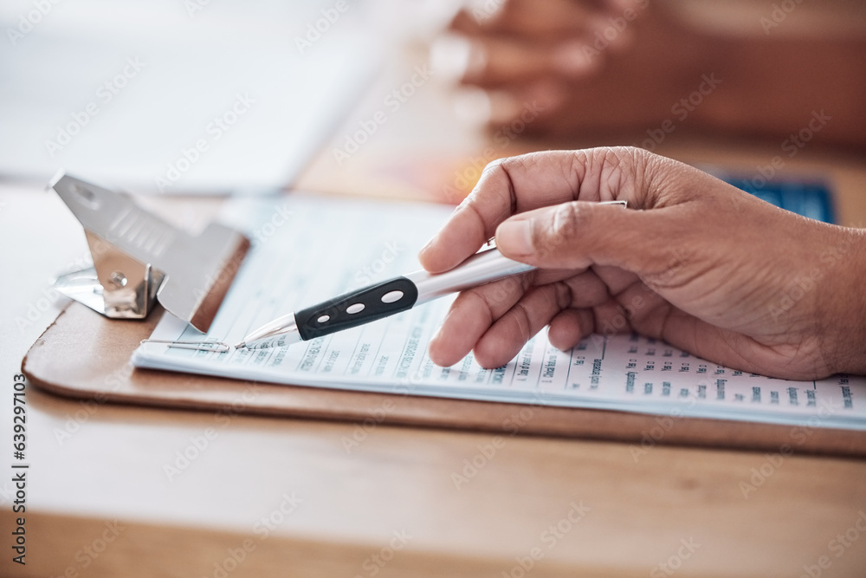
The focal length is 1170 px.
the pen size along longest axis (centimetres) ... 13
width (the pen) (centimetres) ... 1
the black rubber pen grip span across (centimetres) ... 1
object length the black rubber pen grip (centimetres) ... 4
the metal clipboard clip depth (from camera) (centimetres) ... 40
